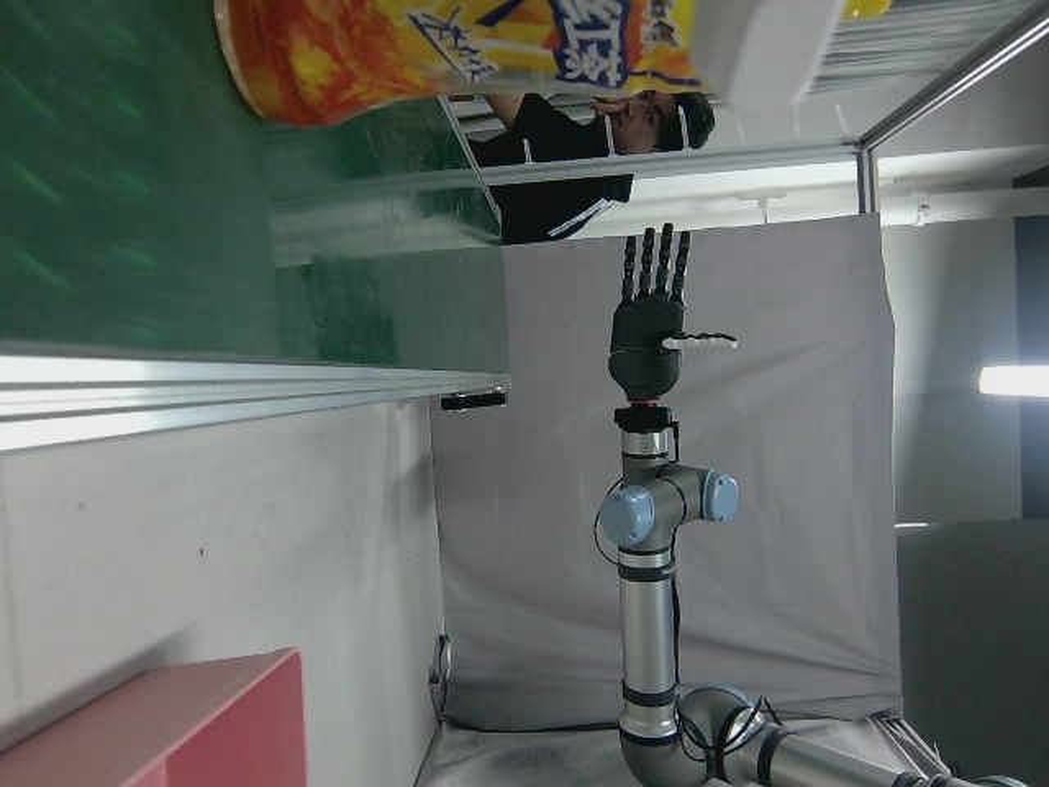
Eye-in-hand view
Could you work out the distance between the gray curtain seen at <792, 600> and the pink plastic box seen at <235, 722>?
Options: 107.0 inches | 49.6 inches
49.6 inches

